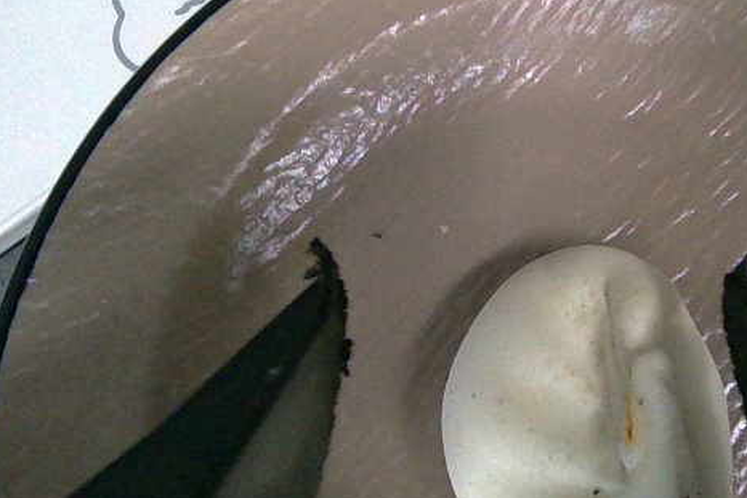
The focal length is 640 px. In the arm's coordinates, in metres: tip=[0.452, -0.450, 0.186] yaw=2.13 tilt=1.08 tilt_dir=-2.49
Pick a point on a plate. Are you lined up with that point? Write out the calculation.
Plate: at (690, 69)
Going straight down, the gripper lands at: (533, 323)
Gap right in the image ~ 0.038 m
Gap up in the image ~ 0.061 m
Image right, in the arm's axes = (cos(yaw), sin(yaw)) = (cos(2.13), sin(2.13)) = (-0.531, 0.848)
Image up, in the arm's axes = (-sin(yaw), cos(yaw)) = (-0.848, -0.531)
Move = gap right * image right + gap up * image up = 0.038 * (-0.531, 0.848) + 0.061 * (-0.848, -0.531) = (-0.072, 0.000) m
Target = tip + move = (0.452, -0.450) + (-0.072, 0.000) = (0.380, -0.450) m
Distance to move = sqrt((-0.072)**2 + 0.000**2) = 0.072 m
Lined up (within 0.02 m)? 0.072 >= 0.02, so no
